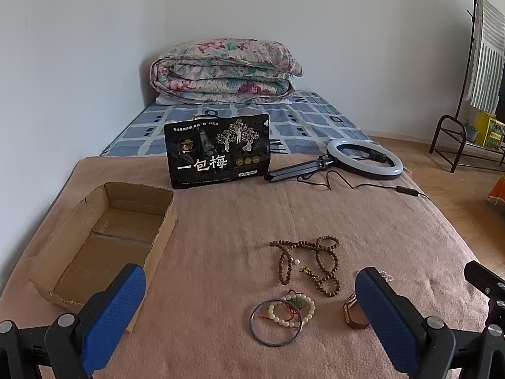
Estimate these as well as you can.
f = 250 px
[request] Suppose another picture is butted against this photo's left edge. Is the open cardboard box seen at [103, 240] nearer that shared border than the opposite edge?
[reply] yes
[request] Compared with the right side of the image, does the left side show more or less of the open cardboard box seen at [103, 240]?
[reply] more
